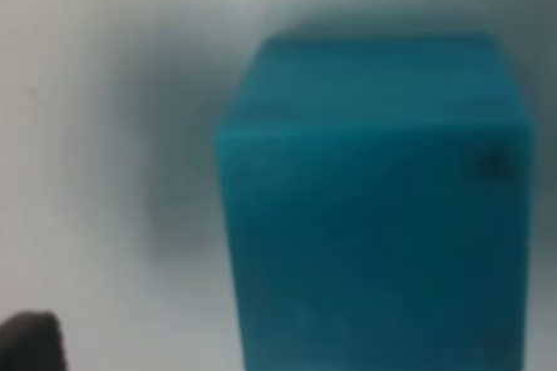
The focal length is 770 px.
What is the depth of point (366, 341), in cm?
10.5
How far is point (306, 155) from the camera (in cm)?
9.5
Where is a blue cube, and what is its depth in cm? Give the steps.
Position in the image: (374, 209)
Edges: (223, 202), (530, 204)
Apparent size = √((530 − 223)² + (204 − 202)²) = 307 px
True size ≈ 3.8 cm
Distance from the camera = focal length × true size / apparent size = 770 × 3.8 / 307 = 9.5 cm
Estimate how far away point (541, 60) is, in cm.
12.3
